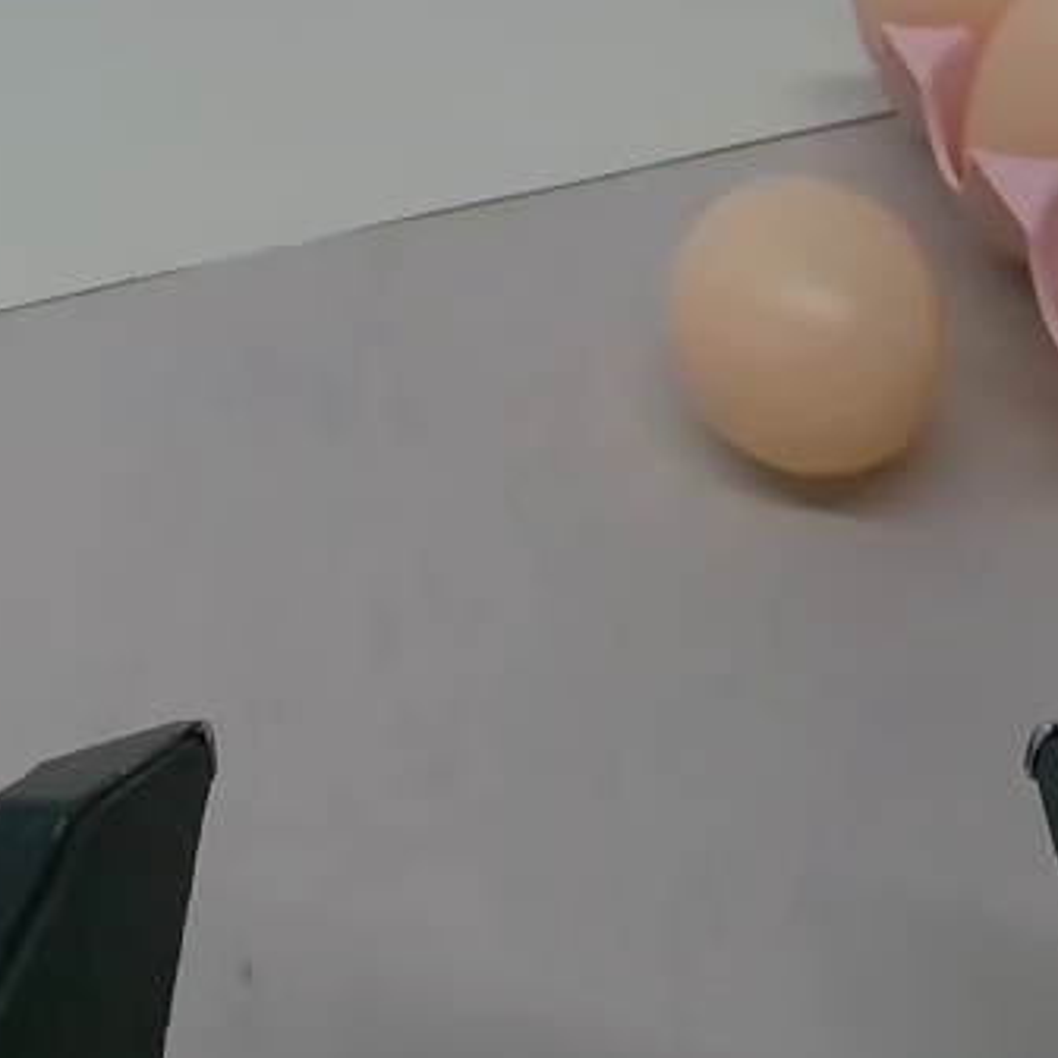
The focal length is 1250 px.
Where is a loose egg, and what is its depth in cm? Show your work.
Position in the image: (807, 322)
Edge pixels: (809, 177), (809, 480)
Span in pixels = 480 - 177 = 303 px
Physical span ≈ 4.3 cm
Distance = focal length · physical span / span in pixels = 1250 · 4.3 / 303 = 17.7 cm
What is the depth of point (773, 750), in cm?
15.9
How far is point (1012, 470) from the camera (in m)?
0.183
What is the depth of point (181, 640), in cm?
18.6
